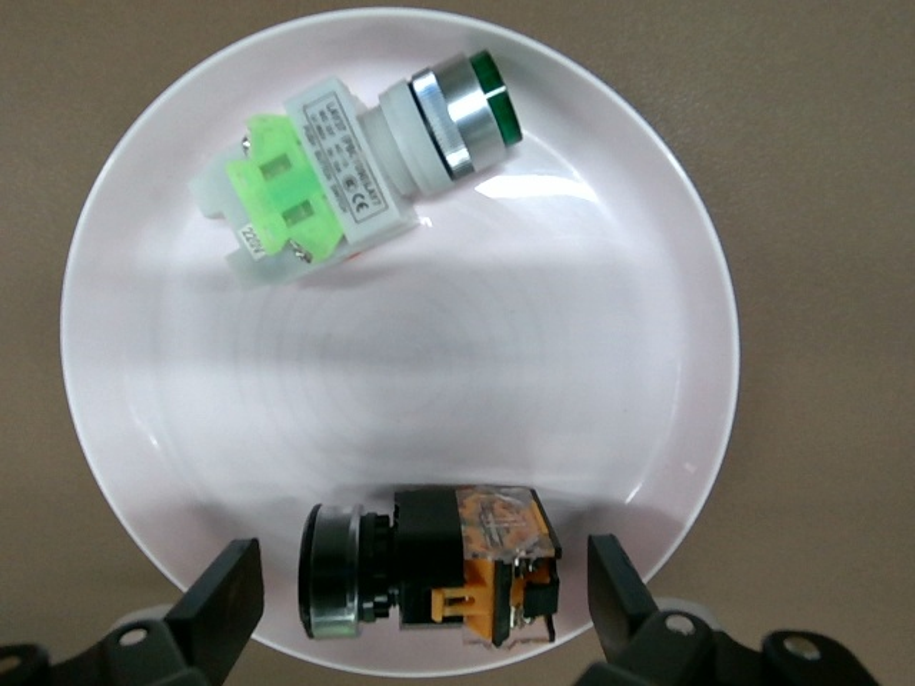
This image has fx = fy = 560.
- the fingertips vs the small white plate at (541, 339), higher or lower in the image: Lower.
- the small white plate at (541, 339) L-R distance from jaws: Right 3.4 centimetres.
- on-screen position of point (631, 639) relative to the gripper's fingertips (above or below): Below.
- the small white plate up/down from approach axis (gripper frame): Up 6.1 centimetres.
